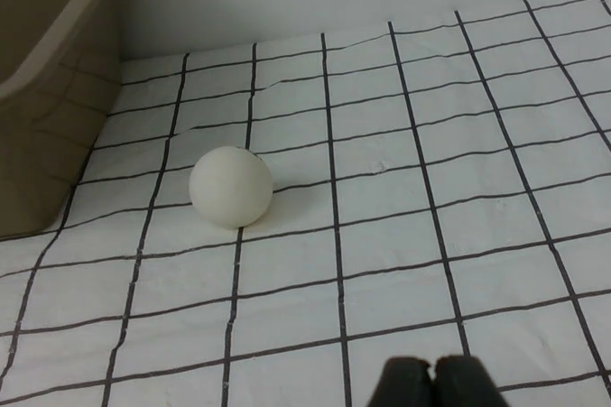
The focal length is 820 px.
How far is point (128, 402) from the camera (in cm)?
33.0
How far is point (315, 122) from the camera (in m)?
0.491
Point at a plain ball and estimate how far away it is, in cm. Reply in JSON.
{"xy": [229, 183], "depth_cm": 39.5}
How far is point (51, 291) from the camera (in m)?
0.394
